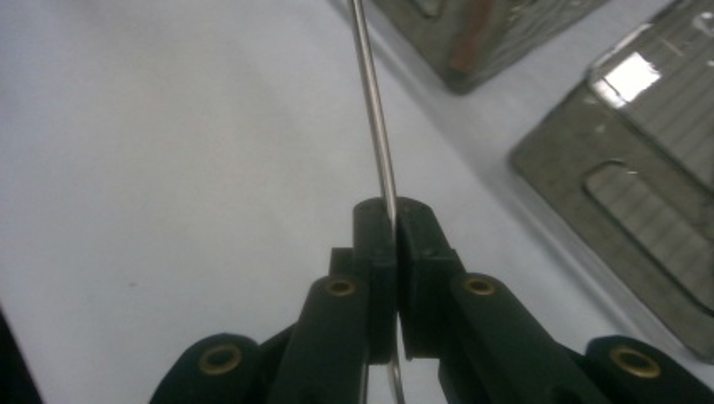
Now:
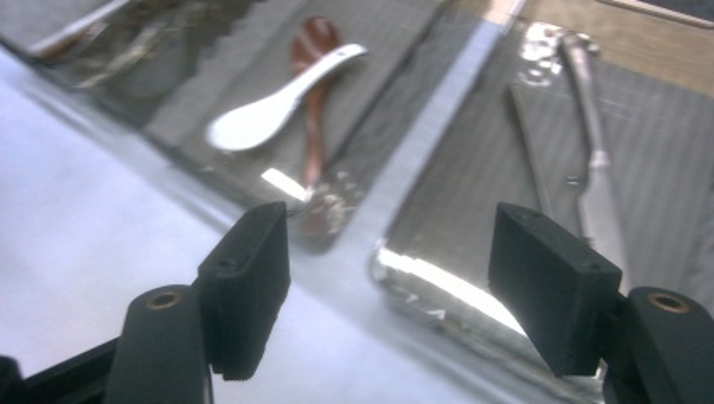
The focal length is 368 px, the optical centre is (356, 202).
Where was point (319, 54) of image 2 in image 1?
out of view
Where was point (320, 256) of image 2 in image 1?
[455, 98]
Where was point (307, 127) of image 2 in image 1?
out of view
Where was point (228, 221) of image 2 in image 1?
[369, 28]
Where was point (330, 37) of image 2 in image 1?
out of view
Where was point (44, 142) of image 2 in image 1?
out of view
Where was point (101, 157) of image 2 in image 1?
out of view
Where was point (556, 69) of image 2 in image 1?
out of view
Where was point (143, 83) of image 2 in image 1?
out of view
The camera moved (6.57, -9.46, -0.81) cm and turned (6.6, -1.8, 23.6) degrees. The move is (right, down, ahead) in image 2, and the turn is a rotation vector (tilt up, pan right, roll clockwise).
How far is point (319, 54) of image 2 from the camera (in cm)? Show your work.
Match in image 1: out of view, so can't triangulate
Depth by eye ≈ 27.9 cm
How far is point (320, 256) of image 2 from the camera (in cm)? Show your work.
Match in image 1: (455, 98)
Lens distortion: small
Without the rotation = (455, 98) rotated by (-6.6, 1.8, -23.6) degrees = (423, 109)
Shift in y = 109 − 256 = -147 px
Pixels from centre = 109 − 202 = -93 px
Depth = (focal length × move down − pixels from centre × move ahead) ÷ shift = (368 × (-9.46) − (-93) × (-0.81)) ÷ (-147) = (-3481.28 − 75.33) ÷ (-147) = -3556.61 ÷ (-147) = 24.2 cm
